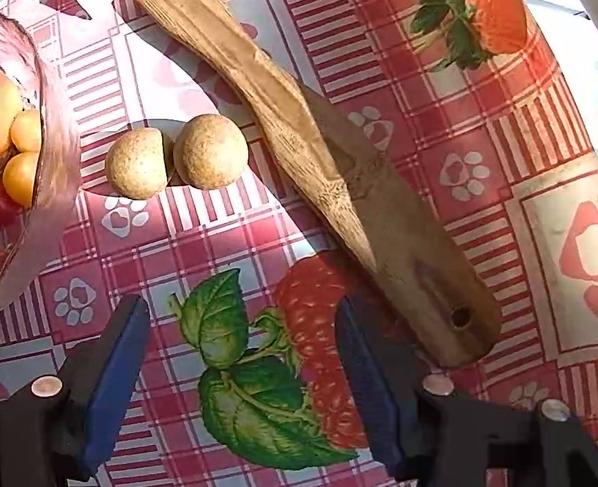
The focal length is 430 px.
[request] Tell me how far it is between the surface at (43, 396) and the surface at (97, 249).
[reply] 9.5 cm
[request] What's the camera depth reading for the surface at (218, 248)?
[reply] 15.4 cm
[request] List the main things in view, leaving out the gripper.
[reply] Wooden utensil, two round tan objects, bowl with yellow-orange and red items, printed cloth
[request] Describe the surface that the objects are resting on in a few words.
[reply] A red and white patterned tablecloth
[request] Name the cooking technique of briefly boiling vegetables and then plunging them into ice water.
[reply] Blanching
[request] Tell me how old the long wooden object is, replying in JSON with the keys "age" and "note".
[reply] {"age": null, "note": "The age can't be told from the photo."}
[request] What is the true 3D distance from the long wooden board at (305, 153) to the surface at (313, 393)?
[reply] 8.7 cm
